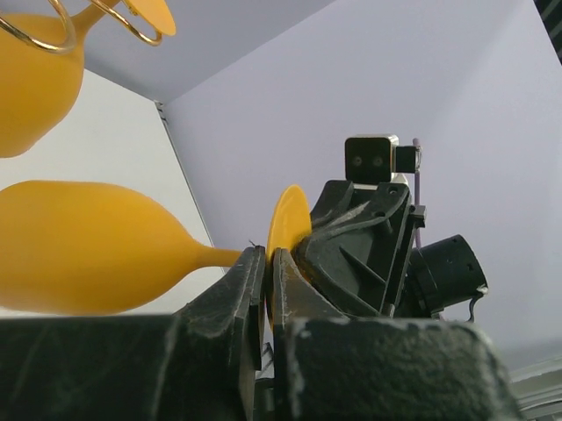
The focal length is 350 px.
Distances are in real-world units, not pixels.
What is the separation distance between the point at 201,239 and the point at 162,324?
848 millimetres

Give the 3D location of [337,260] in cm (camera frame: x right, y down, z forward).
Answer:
(3.0, 2.6, 19.7)

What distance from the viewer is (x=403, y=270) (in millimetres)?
242

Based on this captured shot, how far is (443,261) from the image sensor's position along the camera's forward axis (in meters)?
0.305

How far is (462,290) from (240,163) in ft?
2.409

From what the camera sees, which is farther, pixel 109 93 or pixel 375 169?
pixel 109 93

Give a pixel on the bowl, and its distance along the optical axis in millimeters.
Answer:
(79, 246), 154 millimeters

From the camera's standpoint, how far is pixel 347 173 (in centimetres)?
30.3

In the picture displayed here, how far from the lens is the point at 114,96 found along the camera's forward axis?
77.0cm

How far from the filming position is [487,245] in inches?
31.71

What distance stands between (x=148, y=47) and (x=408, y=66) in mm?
616

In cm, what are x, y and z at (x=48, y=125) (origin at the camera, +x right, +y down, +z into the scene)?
(-18.4, -6.9, 26.5)

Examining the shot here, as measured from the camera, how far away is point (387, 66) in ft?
2.786

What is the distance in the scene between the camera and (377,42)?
854 mm

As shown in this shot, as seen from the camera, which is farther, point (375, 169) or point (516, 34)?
point (516, 34)

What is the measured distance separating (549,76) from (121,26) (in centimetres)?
93.2

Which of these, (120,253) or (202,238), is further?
(202,238)

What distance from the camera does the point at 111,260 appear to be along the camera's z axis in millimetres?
156
